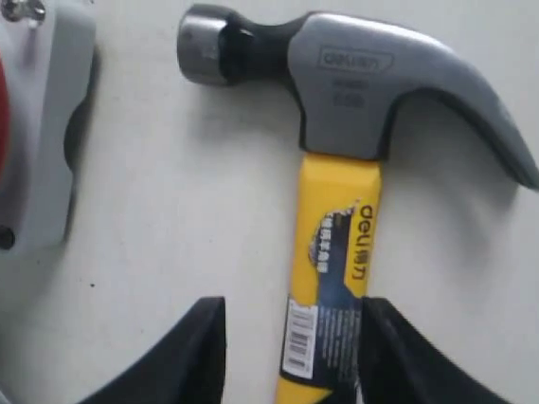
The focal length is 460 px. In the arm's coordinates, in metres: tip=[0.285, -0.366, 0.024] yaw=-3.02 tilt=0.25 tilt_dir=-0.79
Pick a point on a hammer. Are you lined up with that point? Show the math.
Hammer: at (337, 232)
Going straight down, the gripper lands at: (305, 306)
Offset right in the image ≈ 0.009 m
Offset up in the image ≈ 0.022 m
Image right, in the arm's axes = (cos(yaw), sin(yaw)) = (cos(-3.02), sin(-3.02)) = (-0.993, -0.121)
Image up, in the arm's axes = (-sin(yaw), cos(yaw)) = (0.121, -0.993)
Move = offset right * image right + offset up * image up = 0.009 * (-0.993, -0.121) + 0.022 * (0.121, -0.993) = (-0.006, -0.023) m
New position = tip + move = (0.285, -0.366) + (-0.006, -0.023) = (0.279, -0.389) m
Length of the move = sqrt((-0.006)^2 + (-0.023)^2) = 0.024 m
Lined up (within 0.02 m)? 0.024 >= 0.02, so no
